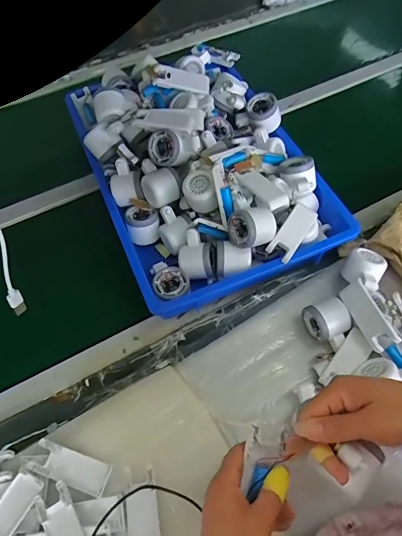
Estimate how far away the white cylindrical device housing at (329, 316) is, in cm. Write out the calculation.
Edge pixels: (306, 329), (347, 309)
Actual size ≈ 7.0 cm
Size in the image = √((347 - 306)² + (329 - 309)²) = 46 px
Focal length ≈ 380 px
Distance = focal length × actual size / size in the image = 380 × 7.0 / 46 = 57.8 cm
